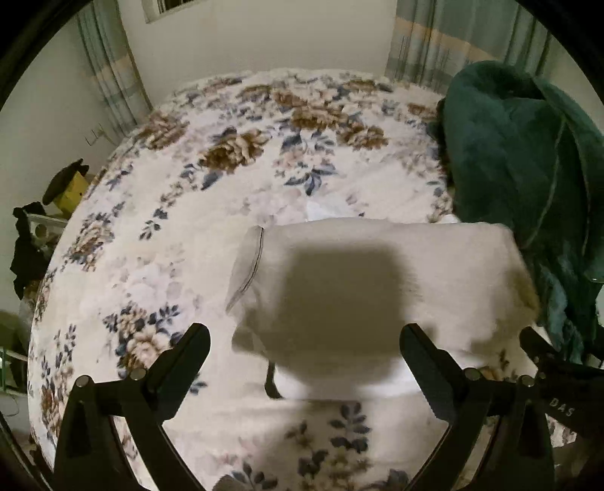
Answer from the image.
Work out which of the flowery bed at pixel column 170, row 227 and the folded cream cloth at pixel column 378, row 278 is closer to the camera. the folded cream cloth
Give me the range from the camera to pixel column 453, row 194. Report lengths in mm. approx. 397 millimeters
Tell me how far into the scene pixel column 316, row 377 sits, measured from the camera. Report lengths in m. approx. 0.179 meters
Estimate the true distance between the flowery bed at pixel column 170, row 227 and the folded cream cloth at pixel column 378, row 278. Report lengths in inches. approx. 14.5 inches
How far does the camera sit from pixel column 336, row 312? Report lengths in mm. approx. 182 millimeters
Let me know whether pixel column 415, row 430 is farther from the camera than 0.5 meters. no
